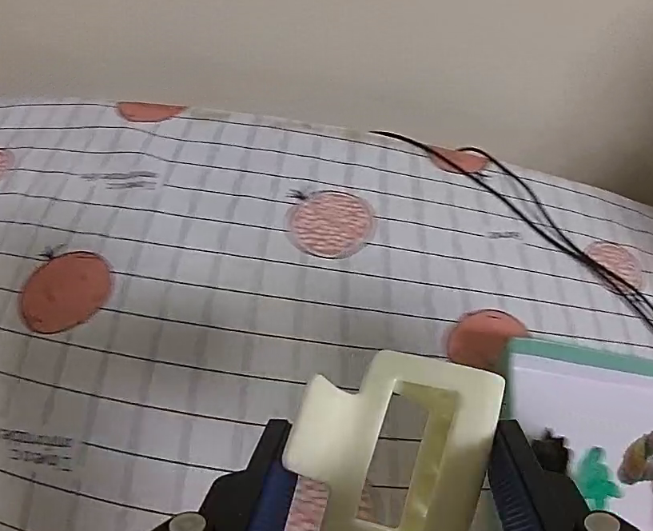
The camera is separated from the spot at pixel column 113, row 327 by 29 cm.
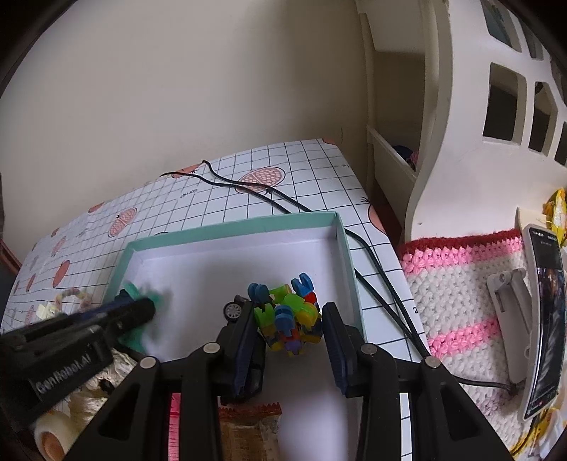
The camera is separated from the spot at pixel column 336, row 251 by 18 cm.
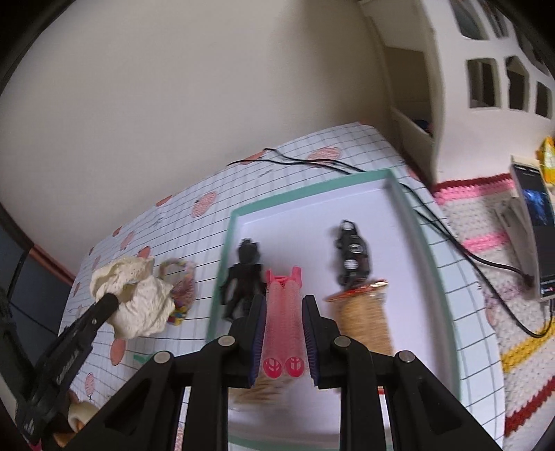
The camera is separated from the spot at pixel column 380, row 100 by 37 cm.
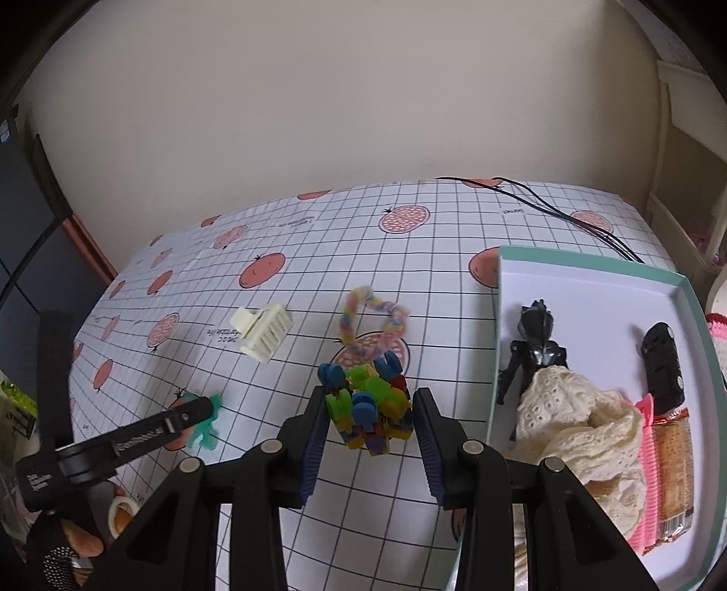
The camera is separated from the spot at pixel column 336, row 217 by 39 cm.
